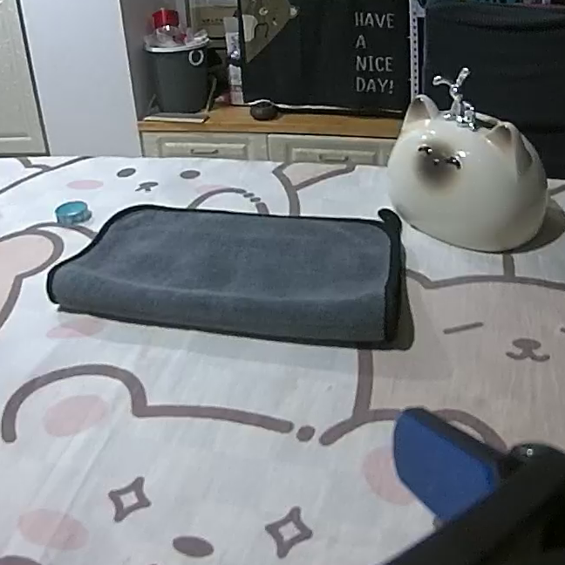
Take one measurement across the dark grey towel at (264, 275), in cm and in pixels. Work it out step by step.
Real size ≈ 30.5 cm
Opposite edges: (51, 271), (402, 278)
Size in pixels = √((402 - 51)² + (278 - 271)²) = 351 px
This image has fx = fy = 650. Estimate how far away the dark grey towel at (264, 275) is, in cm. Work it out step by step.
Depth = focal length × real size / size in pixels = 650 × 30.5 / 351 = 56.5 cm
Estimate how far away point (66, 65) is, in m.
2.440
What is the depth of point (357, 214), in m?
0.662
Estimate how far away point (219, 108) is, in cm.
248.5
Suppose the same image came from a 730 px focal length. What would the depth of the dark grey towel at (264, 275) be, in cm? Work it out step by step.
Depth = focal length × real size / size in pixels = 730 × 30.5 / 351 = 63.4 cm
